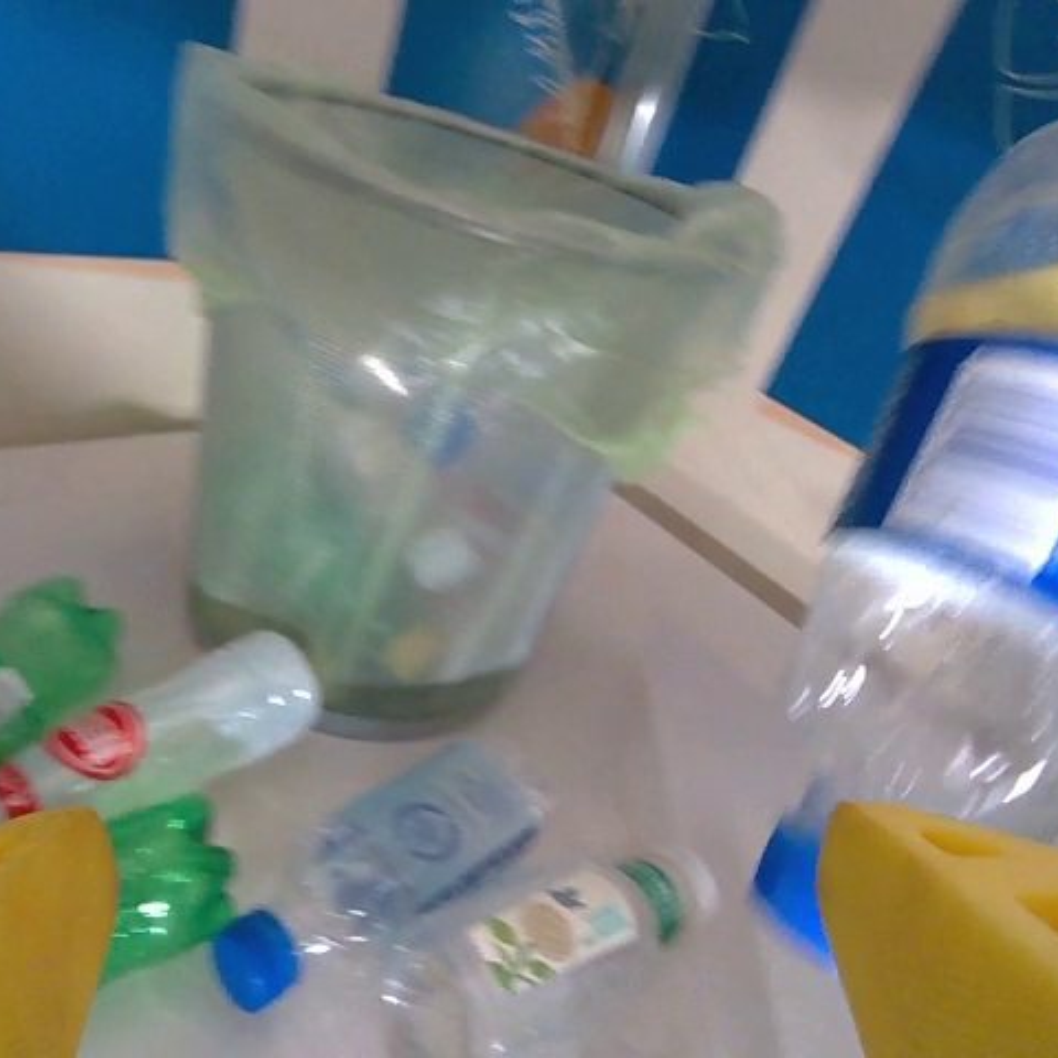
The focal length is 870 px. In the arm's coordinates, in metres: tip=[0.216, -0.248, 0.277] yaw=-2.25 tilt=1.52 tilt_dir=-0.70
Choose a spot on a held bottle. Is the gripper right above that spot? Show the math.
Held bottle: at (1012, 552)
Going straight down, the gripper lands: below the picture
Gap right in the picture ~ 0.084 m
Gap up in the picture ~ 0.055 m
Picture right, in the arm's axes = (cos(yaw), sin(yaw)) = (cos(-2.25), sin(-2.25)) = (-0.628, -0.778)
Picture up, in the arm's axes = (-sin(yaw), cos(yaw)) = (0.778, -0.628)
Move = gap right * picture right + gap up * picture up = 0.084 * (-0.628, -0.778) + 0.055 * (0.778, -0.628) = (-0.010, -0.100) m
Target = tip + move = (0.216, -0.248) + (-0.010, -0.100) = (0.206, -0.348) m
Distance to move = sqrt((-0.010)**2 + (-0.100)**2) = 0.100 m
Lined up (within 0.02 m)? 0.100 >= 0.02, so no
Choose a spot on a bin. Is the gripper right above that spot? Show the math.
Bin: at (417, 419)
Going straight down, the gripper lands: below the picture
Gap right in the picture ~ 0.000 m
Gap up in the picture ~ 0.271 m
Picture right, in the arm's axes = (cos(yaw), sin(yaw)) = (cos(-2.25), sin(-2.25)) = (-0.628, -0.778)
Picture up, in the arm's axes = (-sin(yaw), cos(yaw)) = (0.778, -0.628)
Move = gap right * picture right + gap up * picture up = 0.000 * (-0.628, -0.778) + 0.271 * (0.778, -0.628) = (0.211, -0.170) m
Target = tip + move = (0.216, -0.248) + (0.211, -0.170) = (0.427, -0.418) m
Distance to move = sqrt(0.211**2 + (-0.170)**2) = 0.271 m
Lined up (within 0.02 m)? 0.271 >= 0.02, so no
